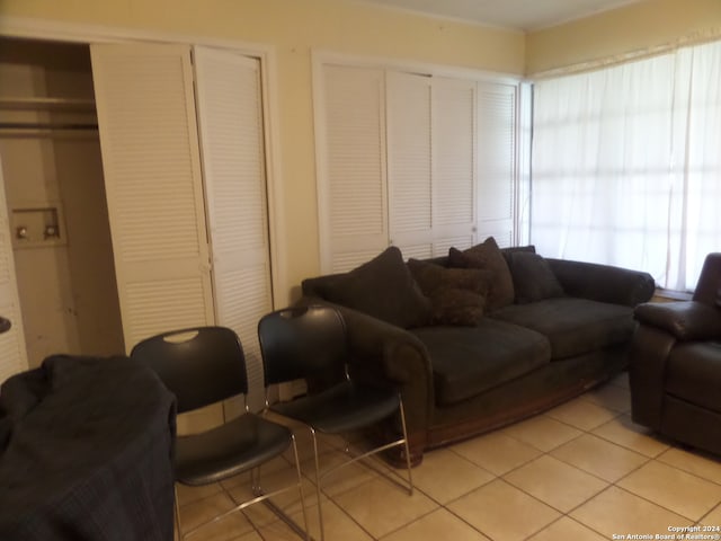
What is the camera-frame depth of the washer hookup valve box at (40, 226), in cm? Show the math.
Edges: (10, 226), (63, 226)
True span parallel to the image plane ≈ 33.0 cm
Span in pixels = 63 - 10 = 53 px
Focal length ≈ 510 px
Distance = focal length * true span / span in pixels = 510 * 33.0 / 53 = 317.5 cm
